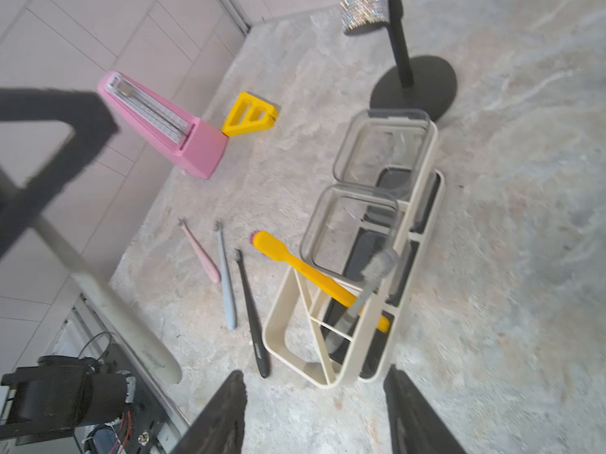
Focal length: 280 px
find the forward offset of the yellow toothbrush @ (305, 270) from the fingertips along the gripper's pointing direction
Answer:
Approx. 0.105 m.
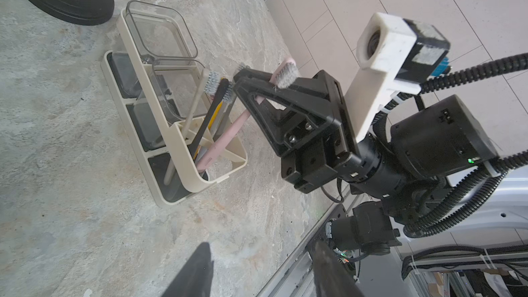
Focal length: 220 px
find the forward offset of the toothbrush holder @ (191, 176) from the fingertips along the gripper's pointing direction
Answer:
Approx. 0.128 m.
